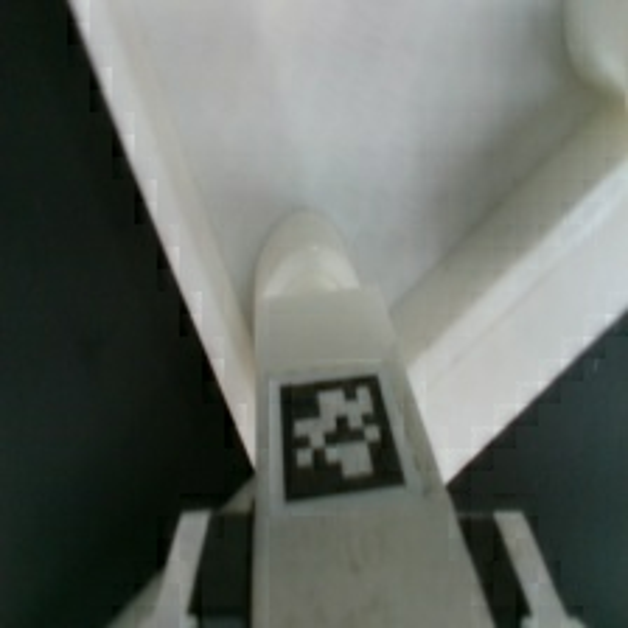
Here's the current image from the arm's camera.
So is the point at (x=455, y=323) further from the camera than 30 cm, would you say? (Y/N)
N
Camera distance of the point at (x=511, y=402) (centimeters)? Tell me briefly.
Looks like 13.9 cm.
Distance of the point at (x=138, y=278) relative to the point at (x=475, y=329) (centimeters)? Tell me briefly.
About 10.6 cm, straight-line.
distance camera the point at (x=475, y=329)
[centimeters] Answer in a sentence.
The camera is 13.3 cm from the point at (x=475, y=329).
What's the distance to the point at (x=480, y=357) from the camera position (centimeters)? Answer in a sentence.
It's roughly 13.5 cm from the lens.
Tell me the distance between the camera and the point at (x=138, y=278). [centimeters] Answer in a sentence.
It's roughly 14.3 cm from the lens.
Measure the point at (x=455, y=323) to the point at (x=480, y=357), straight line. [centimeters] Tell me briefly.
Roughly 1.1 cm in a straight line.
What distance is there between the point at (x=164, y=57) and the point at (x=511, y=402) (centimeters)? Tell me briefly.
Estimated: 12.1 cm.
